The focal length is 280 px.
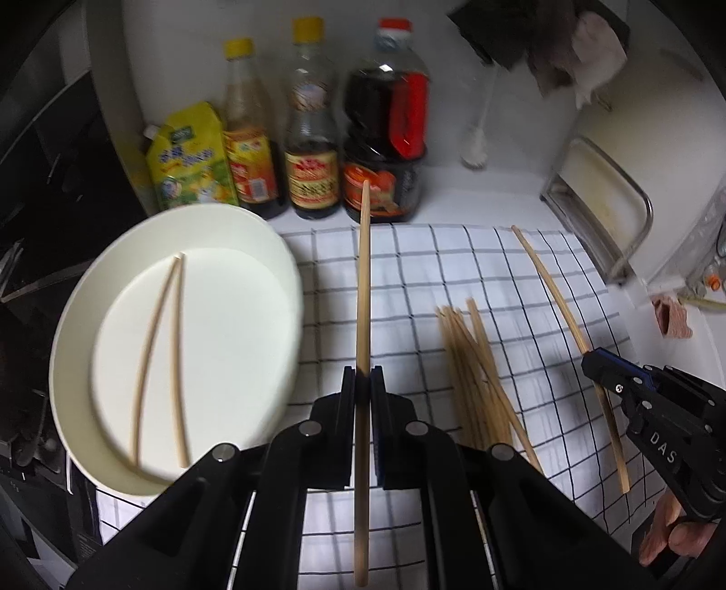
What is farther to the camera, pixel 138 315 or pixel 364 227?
pixel 138 315

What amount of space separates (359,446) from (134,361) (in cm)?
25.3

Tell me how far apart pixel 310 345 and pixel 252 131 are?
0.781 ft

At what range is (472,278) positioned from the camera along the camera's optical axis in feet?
1.000

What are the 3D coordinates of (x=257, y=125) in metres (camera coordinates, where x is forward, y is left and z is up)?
(0.242, 0.114, 0.197)

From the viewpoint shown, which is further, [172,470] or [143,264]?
[143,264]

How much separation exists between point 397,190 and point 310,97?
0.477 feet

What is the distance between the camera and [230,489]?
54mm

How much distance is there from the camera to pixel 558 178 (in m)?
0.389

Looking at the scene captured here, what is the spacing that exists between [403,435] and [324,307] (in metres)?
0.213

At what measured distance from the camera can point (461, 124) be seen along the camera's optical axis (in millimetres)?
328

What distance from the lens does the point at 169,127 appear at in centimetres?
25.4

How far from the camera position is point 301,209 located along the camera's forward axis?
343mm

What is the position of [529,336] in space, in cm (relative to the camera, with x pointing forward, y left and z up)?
(27.1, -18.7, -3.6)

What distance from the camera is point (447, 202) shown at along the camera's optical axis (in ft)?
1.298

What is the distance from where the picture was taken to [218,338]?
233mm

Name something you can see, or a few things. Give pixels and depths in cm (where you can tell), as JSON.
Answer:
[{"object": "white brush", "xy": [477, 145], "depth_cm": 34.2}, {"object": "checked cloth", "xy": [454, 258], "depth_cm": 31.2}, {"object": "white oval dish", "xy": [277, 254], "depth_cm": 23.1}, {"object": "single wooden chopstick", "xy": [364, 281]}, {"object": "metal-framed rack", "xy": [585, 225], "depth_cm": 37.2}, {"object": "yellow pouch", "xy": [186, 159], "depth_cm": 29.2}]

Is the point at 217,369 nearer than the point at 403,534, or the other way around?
the point at 403,534
